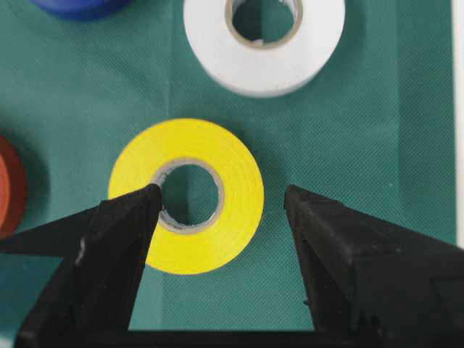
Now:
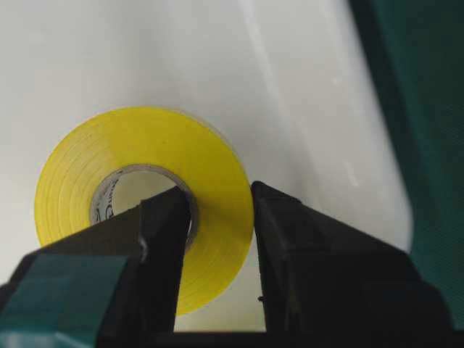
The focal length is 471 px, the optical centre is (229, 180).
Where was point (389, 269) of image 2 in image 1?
on the gripper
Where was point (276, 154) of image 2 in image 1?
out of view
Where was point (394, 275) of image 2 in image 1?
on the gripper
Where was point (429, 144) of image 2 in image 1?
out of view
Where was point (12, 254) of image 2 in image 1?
out of view
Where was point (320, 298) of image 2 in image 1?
on the gripper
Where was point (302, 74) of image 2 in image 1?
out of view
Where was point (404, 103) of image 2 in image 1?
out of view
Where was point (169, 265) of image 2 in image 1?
on the gripper
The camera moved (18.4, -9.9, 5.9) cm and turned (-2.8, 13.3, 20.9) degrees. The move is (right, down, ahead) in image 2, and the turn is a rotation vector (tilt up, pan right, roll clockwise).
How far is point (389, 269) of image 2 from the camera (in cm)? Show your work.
Match in image 1: it moves with the camera, so can't triangulate
Depth by eye ≈ 8.3 cm
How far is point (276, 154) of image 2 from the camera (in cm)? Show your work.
Match in image 1: out of view, so can't triangulate
Depth by eye ≈ 21.4 cm
